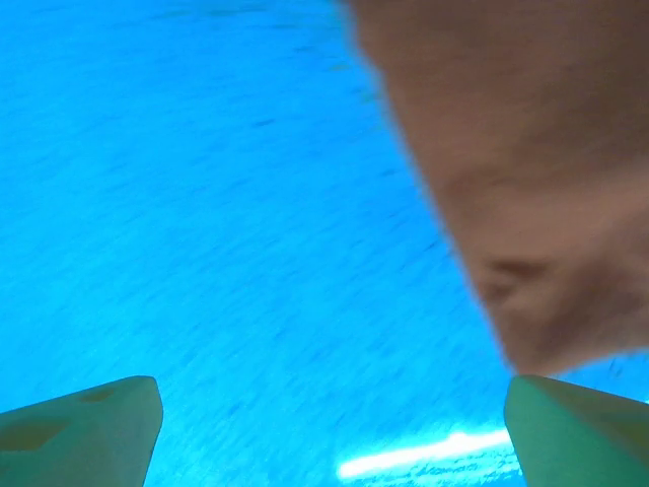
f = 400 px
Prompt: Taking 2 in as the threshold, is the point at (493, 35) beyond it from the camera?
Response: Yes.

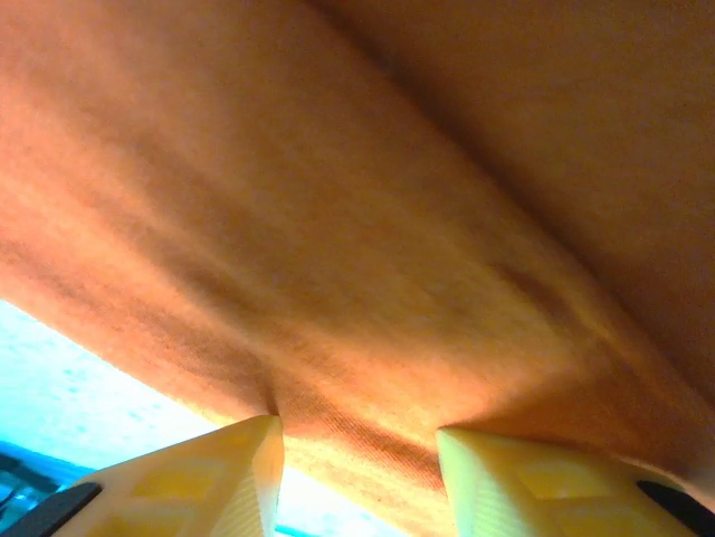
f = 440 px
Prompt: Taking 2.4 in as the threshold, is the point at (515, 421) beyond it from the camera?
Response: Yes.

